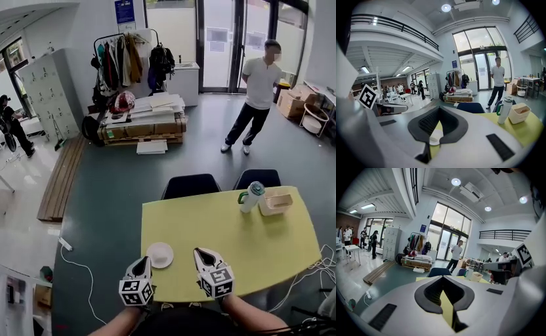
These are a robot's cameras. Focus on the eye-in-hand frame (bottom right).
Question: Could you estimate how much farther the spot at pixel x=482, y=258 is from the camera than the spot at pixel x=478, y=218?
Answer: 122 cm

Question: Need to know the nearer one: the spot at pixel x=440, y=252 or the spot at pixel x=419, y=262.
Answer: the spot at pixel x=419, y=262

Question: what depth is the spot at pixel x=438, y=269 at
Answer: 72 cm

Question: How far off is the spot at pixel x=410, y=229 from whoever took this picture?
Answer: 256 cm

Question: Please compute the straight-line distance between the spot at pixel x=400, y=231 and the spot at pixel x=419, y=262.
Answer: 224 cm

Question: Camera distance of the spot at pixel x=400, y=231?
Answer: 230 cm

